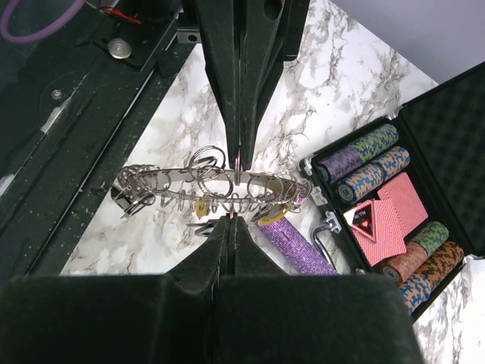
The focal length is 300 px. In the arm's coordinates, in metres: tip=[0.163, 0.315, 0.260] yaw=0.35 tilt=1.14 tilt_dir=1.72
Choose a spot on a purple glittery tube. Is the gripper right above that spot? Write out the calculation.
Purple glittery tube: at (282, 233)
Where the gripper would land: (162, 241)
Gap right in the image ≈ 0.149 m
Gap up in the image ≈ 0.009 m
Image right, in the arm's axes = (cos(yaw), sin(yaw)) = (cos(0.35), sin(0.35)) = (0.939, 0.343)
Image up, in the arm's axes = (-sin(yaw), cos(yaw)) = (-0.343, 0.939)
Move = gap right * image right + gap up * image up = 0.149 * (0.939, 0.343) + 0.009 * (-0.343, 0.939) = (0.137, 0.060) m
New position = tip + move = (0.163, 0.315) + (0.137, 0.060) = (0.300, 0.375) m
Length of the move = sqrt(0.137^2 + 0.060^2) = 0.150 m
Lined up (within 0.02 m)? 0.150 >= 0.02, so no
